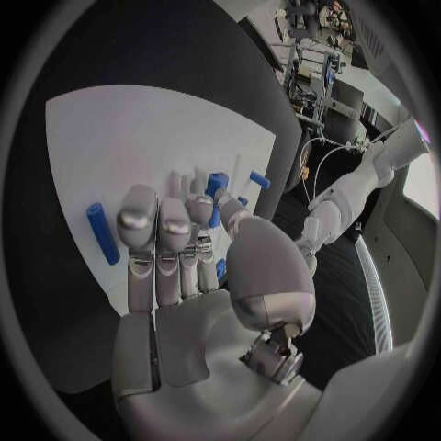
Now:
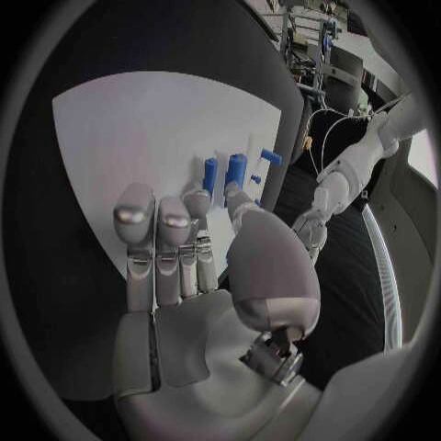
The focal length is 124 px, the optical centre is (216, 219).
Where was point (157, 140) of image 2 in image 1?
[135, 148]
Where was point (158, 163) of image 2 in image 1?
[135, 171]
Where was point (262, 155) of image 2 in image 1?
[251, 178]
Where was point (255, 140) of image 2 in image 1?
[243, 161]
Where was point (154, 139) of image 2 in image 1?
[132, 147]
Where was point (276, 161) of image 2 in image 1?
[264, 184]
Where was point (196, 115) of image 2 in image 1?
[178, 128]
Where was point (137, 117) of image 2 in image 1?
[117, 123]
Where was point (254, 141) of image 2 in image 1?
[241, 162]
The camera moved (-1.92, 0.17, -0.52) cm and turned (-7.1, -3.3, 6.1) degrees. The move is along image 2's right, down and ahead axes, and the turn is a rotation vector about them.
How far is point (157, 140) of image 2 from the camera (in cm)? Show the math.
In image 1: (135, 148)
Lens distortion: too large to triangulate
Depth by eye ≈ 8.5 cm
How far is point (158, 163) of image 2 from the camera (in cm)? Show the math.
In image 1: (135, 171)
Lens distortion: too large to triangulate
Depth by eye ≈ 9.5 cm
